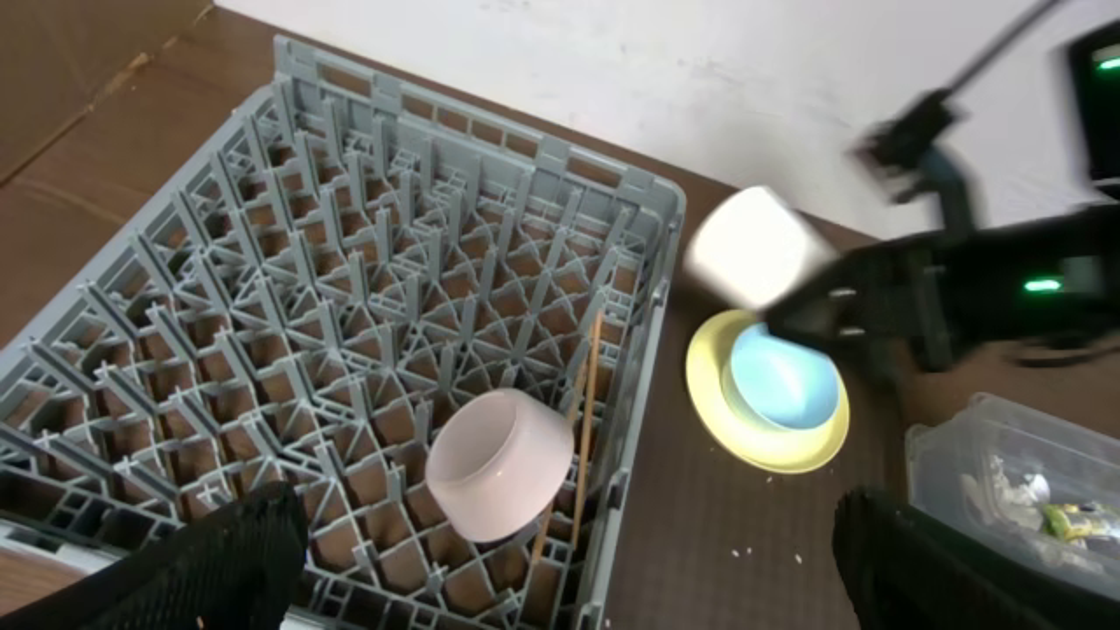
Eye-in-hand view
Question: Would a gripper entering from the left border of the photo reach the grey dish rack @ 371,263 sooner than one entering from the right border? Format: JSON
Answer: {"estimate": "yes"}

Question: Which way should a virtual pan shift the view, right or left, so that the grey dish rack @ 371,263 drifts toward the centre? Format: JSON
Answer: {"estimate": "left"}

